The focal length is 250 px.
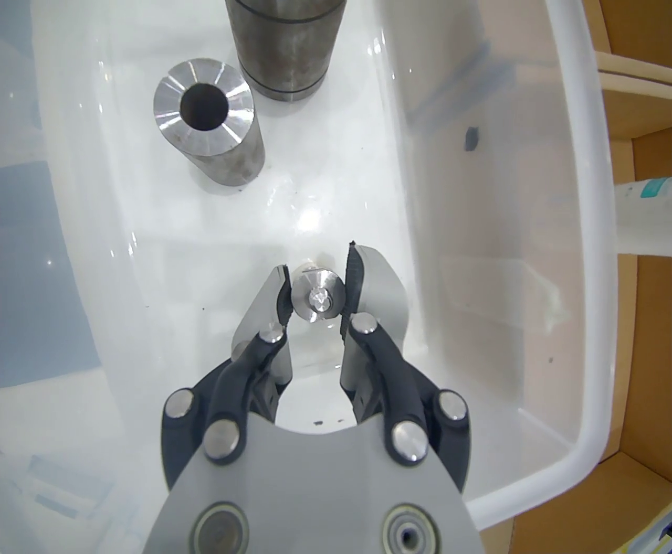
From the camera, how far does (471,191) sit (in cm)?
11.4

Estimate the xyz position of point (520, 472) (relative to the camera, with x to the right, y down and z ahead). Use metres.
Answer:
(0.076, 0.082, 0.090)

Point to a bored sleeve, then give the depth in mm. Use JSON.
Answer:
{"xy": [207, 131], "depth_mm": 94}

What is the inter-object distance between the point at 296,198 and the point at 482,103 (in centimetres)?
10.2

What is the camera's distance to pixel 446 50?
0.11 meters

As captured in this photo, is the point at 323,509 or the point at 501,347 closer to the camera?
the point at 323,509

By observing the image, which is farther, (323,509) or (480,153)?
(480,153)

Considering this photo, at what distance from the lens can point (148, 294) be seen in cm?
14.4

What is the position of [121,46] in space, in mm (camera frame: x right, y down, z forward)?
(-116, -124, 128)

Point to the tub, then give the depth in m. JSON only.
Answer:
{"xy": [587, 314], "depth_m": 0.076}

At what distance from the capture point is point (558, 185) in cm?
7.7

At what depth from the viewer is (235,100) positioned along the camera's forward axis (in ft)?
0.31

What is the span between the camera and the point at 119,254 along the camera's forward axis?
139mm

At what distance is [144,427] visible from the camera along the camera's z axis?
0.498 feet

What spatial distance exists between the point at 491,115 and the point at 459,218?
4.7cm

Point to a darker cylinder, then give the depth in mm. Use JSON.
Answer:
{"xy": [287, 48], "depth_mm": 101}

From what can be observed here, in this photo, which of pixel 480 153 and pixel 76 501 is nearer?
pixel 480 153

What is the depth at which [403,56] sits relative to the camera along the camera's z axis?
0.14 metres

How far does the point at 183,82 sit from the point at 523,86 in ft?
0.40

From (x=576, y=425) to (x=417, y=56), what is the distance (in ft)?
0.61
